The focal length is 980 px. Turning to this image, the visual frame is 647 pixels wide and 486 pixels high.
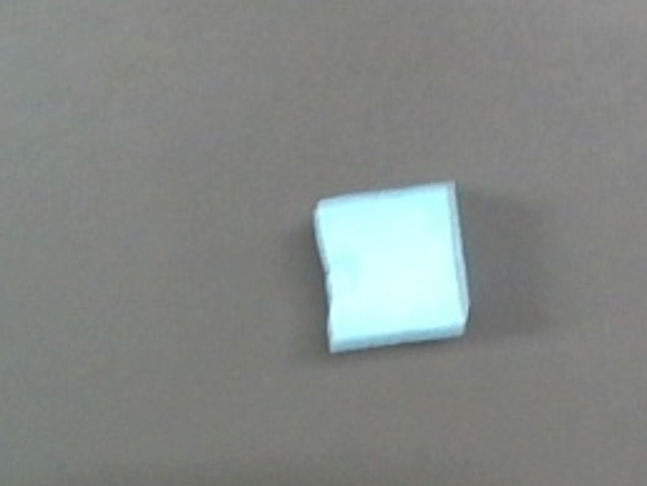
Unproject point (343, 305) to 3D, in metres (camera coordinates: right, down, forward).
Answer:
(0.010, 0.029, 0.459)

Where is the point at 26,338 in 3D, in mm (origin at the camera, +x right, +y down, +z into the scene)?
(-144, 47, 516)

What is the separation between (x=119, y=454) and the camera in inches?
20.18

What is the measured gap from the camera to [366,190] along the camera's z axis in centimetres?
48.1

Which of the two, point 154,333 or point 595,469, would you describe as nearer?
point 595,469

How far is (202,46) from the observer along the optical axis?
0.489m

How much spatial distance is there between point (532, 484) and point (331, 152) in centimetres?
19.2

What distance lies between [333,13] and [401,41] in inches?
1.41

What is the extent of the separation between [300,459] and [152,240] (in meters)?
0.131

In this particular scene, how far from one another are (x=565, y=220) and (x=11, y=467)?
0.302 metres

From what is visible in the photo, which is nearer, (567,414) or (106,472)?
(567,414)

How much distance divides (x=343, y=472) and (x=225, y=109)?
0.188 metres

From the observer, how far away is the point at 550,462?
0.477 metres

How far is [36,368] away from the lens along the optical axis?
516 millimetres

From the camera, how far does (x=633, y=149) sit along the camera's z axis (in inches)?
18.02

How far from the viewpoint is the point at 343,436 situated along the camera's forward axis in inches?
19.42

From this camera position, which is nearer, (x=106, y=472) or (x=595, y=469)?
(x=595, y=469)

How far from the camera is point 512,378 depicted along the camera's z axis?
47.7 centimetres

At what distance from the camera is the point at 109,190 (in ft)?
1.649

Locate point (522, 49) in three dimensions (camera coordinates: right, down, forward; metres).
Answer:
(0.096, -0.094, 0.463)

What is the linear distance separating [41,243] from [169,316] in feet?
0.238
